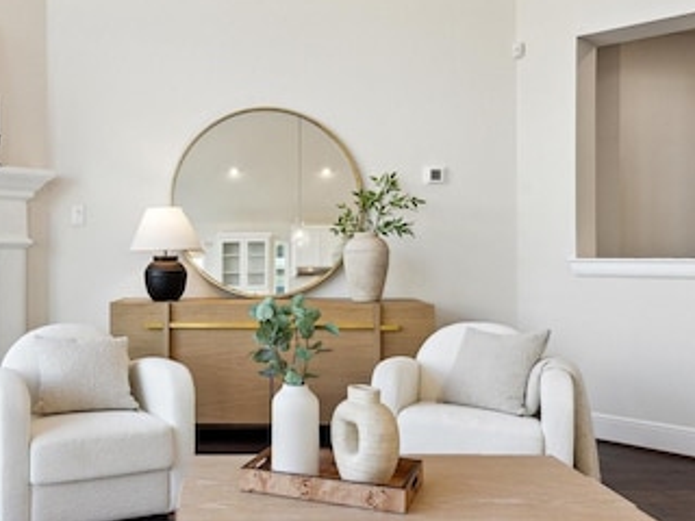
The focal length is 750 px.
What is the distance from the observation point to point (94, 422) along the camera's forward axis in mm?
2722

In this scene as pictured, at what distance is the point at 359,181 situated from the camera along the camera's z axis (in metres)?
4.39

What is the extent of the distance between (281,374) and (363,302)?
198cm

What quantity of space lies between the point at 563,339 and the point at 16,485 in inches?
121

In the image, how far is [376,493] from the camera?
1852 mm

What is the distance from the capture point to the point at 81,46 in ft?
13.7

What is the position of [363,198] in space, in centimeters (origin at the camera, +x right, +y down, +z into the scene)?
(8, -34, 417)

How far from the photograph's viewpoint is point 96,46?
13.7 feet

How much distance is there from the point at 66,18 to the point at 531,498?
3.60 meters

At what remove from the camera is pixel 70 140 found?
417 centimetres

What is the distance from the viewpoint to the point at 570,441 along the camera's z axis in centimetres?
285

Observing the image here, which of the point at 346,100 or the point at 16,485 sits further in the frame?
the point at 346,100

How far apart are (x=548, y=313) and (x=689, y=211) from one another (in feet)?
4.44

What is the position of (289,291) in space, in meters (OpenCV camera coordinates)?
(-0.34, 0.18, 4.32)

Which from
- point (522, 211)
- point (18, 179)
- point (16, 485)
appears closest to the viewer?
point (16, 485)

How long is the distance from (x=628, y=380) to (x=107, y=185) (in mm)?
3052

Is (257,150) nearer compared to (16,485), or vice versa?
(16,485)

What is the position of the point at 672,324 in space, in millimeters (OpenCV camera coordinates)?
(1631, 314, 4178)

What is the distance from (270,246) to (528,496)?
2.53 m

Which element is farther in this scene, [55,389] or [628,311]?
[628,311]

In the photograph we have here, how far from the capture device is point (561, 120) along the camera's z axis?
4.39 m

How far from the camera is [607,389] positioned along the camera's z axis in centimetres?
438

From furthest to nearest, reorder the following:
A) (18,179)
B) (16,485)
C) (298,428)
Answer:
(18,179), (16,485), (298,428)
